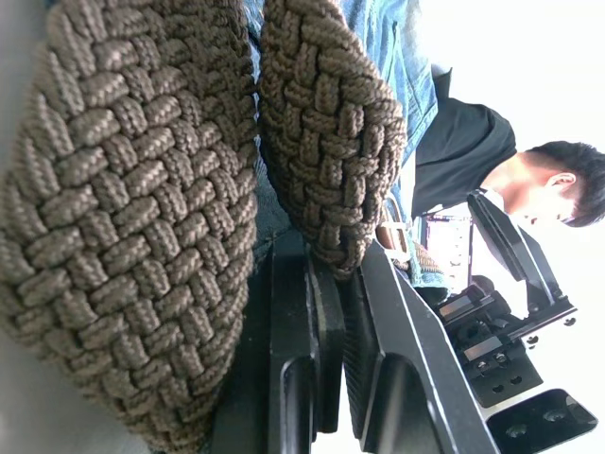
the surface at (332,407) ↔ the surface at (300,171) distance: 0.043 m
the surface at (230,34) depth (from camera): 0.065 m
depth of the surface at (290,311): 0.062 m
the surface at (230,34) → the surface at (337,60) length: 0.020 m
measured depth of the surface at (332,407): 0.067 m
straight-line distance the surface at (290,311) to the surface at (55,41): 0.054 m
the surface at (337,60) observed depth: 0.059 m
